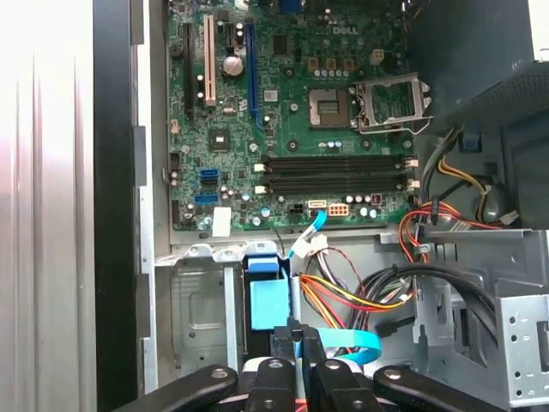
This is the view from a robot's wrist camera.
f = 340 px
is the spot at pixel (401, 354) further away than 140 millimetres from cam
Yes
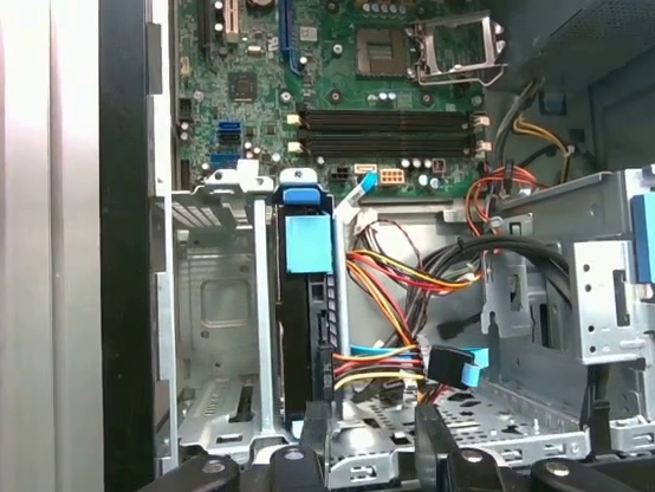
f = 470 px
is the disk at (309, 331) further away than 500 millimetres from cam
No
